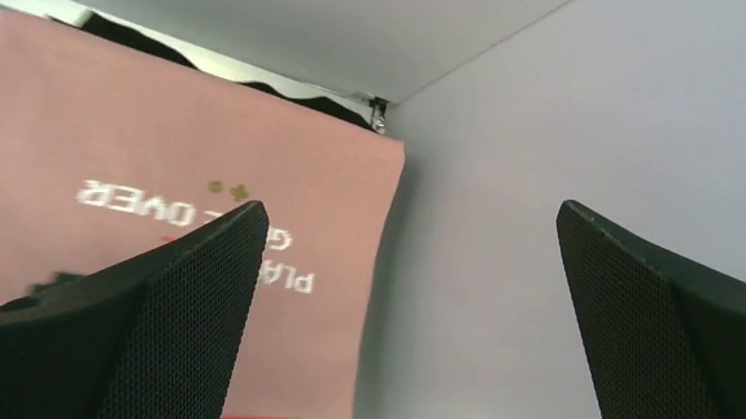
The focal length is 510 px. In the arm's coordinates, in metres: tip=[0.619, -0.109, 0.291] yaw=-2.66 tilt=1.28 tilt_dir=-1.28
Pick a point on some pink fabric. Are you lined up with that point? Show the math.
Pink fabric: pixel (108, 114)
Where the gripper would land if it went straight down: (242, 272)
Offset right in the image ≈ -0.084 m
Offset up in the image ≈ 0.081 m
Image right, in the arm's axes = (cos(yaw), sin(yaw)) = (cos(-2.66), sin(-2.66)) = (-0.886, -0.463)
Image up, in the arm's axes = (-sin(yaw), cos(yaw)) = (0.463, -0.886)
Move = offset right × image right + offset up × image up = -0.084 × (-0.886, -0.463) + 0.081 × (0.463, -0.886) = (0.112, -0.033) m
Target = tip + move = (0.619, -0.109) + (0.112, -0.033) = (0.731, -0.142) m
Length of the move = √(0.112² + (-0.033)²) = 0.117 m
Lined up (within 0.02 m)? 0.117 ≥ 0.02, so no
